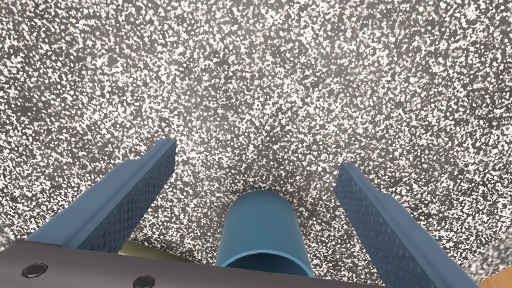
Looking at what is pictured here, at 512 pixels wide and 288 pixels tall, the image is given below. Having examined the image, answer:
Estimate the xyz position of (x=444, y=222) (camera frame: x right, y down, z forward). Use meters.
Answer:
(0.219, 0.091, 0.344)

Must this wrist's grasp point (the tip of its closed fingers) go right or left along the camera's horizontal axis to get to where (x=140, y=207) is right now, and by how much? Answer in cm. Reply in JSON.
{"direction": "left", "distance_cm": 5.6}

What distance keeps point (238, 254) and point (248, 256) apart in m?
0.120

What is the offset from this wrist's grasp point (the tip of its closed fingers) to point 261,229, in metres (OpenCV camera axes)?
(0.004, 0.057, 0.045)

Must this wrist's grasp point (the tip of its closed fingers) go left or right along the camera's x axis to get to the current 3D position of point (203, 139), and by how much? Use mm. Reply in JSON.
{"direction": "left", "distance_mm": 57}

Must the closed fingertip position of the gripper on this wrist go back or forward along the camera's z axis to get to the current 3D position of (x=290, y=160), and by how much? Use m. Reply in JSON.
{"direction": "forward", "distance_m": 0.114}

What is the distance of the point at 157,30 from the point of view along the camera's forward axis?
0.282 metres

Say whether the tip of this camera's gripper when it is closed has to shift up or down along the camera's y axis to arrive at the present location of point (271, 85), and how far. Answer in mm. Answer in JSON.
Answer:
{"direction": "up", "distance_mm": 75}

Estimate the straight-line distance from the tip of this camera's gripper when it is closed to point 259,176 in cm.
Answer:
12.1

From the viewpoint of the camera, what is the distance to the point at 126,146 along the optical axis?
0.317 metres

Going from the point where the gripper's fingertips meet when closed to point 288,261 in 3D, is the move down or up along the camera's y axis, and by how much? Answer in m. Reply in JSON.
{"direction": "down", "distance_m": 0.110}

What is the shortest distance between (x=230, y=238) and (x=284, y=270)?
8.9cm

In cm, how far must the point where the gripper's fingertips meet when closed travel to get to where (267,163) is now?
11.6

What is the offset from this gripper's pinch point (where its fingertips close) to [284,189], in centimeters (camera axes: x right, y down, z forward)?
(3.1, 3.5, 12.4)

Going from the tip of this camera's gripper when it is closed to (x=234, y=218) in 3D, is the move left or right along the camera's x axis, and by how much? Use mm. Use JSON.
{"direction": "left", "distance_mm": 22}

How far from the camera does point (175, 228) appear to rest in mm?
347

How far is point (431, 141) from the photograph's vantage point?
1.033ft

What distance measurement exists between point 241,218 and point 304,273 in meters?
0.077

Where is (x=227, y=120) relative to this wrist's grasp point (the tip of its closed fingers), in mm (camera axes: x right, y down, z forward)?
(-31, -40, 101)

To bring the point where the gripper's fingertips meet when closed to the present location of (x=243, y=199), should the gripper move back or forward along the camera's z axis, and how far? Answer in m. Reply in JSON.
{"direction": "forward", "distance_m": 0.110}
